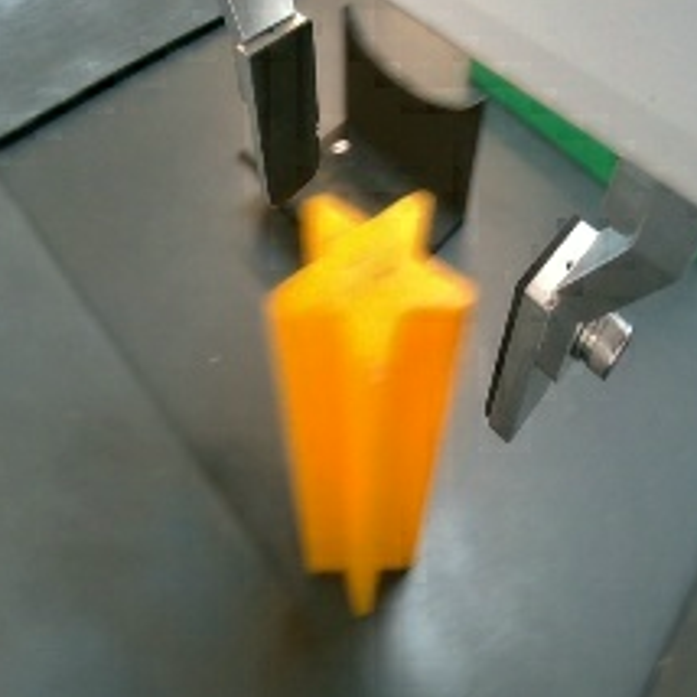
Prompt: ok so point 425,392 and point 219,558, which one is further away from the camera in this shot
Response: point 219,558

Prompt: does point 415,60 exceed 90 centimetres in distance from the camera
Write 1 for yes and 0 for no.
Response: 0

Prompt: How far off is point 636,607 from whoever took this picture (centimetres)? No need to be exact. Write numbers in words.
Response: twenty-four centimetres

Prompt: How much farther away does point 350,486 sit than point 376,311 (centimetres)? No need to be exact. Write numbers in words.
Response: five centimetres

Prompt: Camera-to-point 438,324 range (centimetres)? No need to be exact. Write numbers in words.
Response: fourteen centimetres

